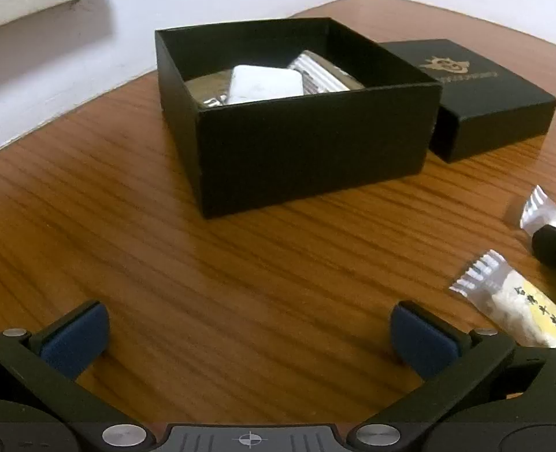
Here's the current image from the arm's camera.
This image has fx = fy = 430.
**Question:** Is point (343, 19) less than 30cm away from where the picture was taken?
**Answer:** No.

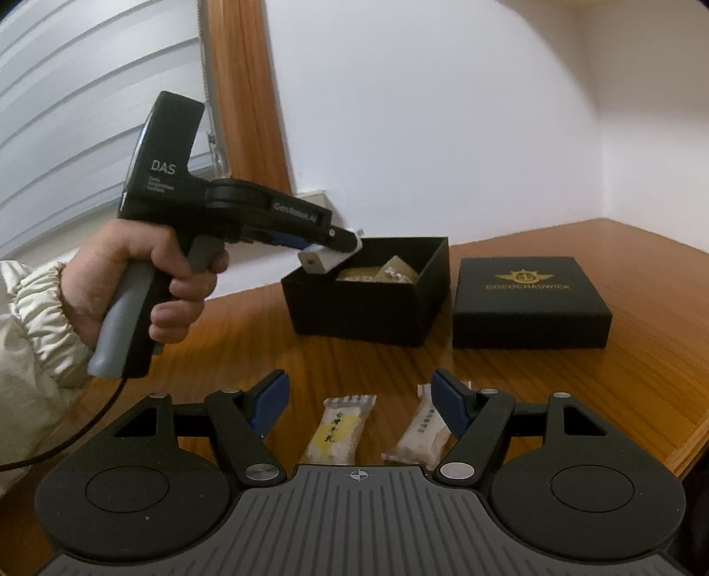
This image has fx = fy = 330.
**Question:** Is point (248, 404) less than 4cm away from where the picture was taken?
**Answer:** No.

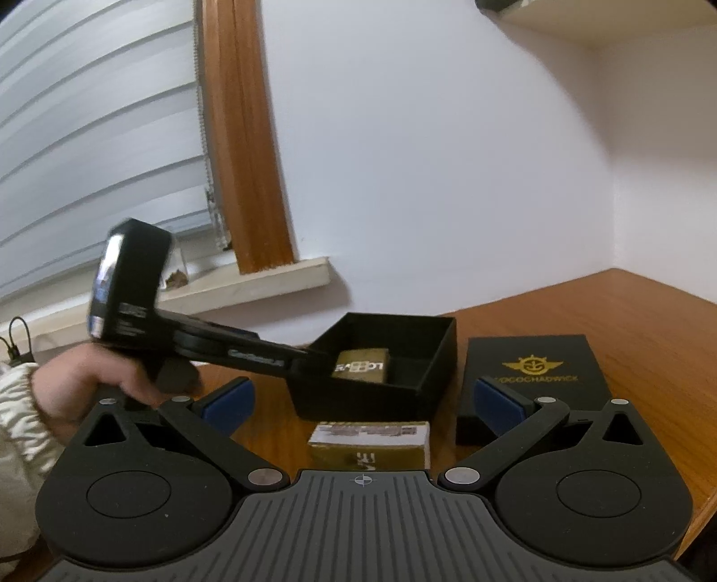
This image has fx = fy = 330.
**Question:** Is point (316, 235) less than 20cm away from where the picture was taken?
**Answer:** No.

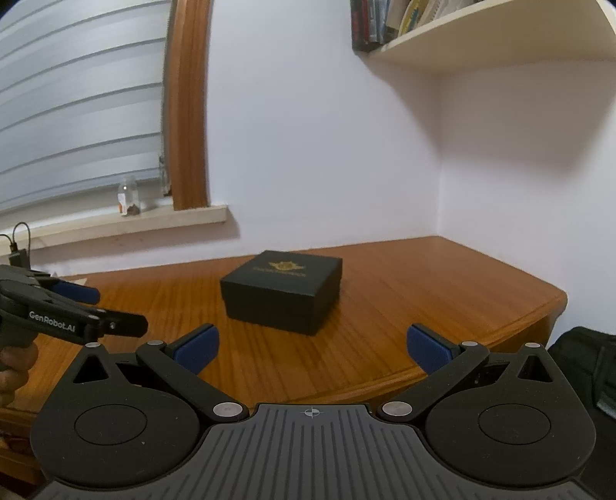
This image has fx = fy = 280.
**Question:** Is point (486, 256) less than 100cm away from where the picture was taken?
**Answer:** Yes.

